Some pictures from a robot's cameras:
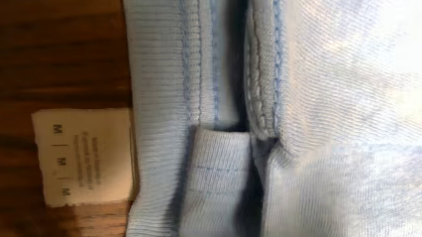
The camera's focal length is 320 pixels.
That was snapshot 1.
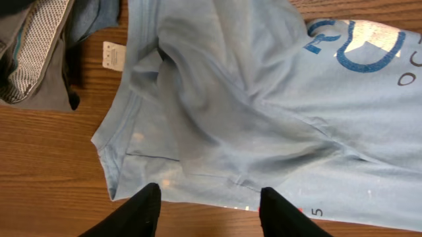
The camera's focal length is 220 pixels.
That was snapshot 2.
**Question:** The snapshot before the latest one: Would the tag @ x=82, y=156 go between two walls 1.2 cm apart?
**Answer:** nope

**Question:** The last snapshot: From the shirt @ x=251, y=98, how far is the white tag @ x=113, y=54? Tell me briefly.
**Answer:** Going straight from the shirt @ x=251, y=98 to the white tag @ x=113, y=54 covers 14.6 cm.

